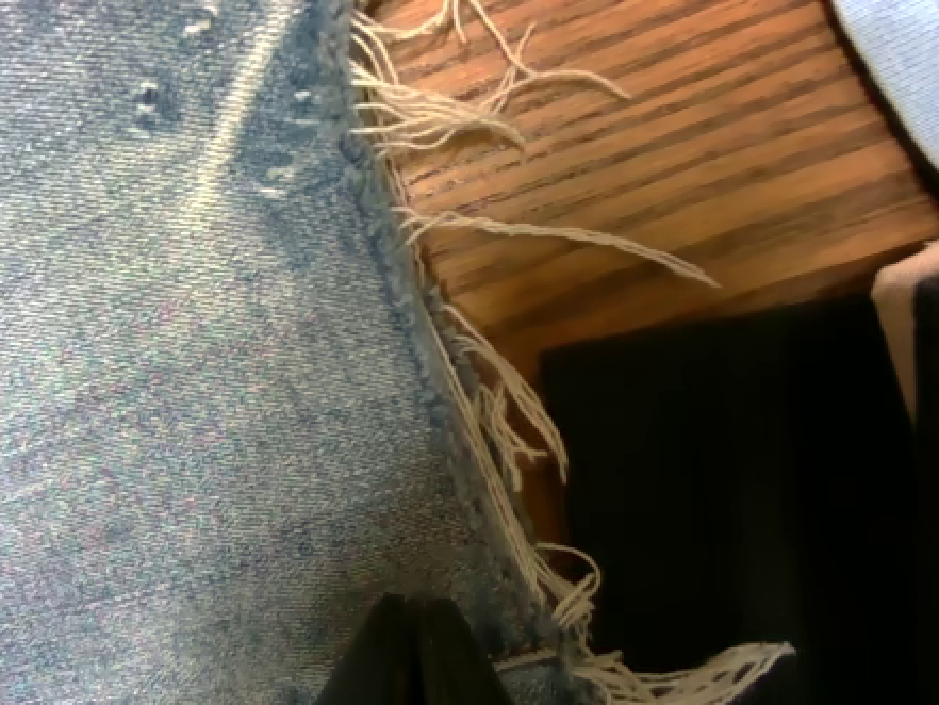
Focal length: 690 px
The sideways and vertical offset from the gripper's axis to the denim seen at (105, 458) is 0.04 metres left and 0.02 metres up.
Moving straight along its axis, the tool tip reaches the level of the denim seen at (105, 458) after 0.01 metres.
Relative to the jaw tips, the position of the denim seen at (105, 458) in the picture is higher.
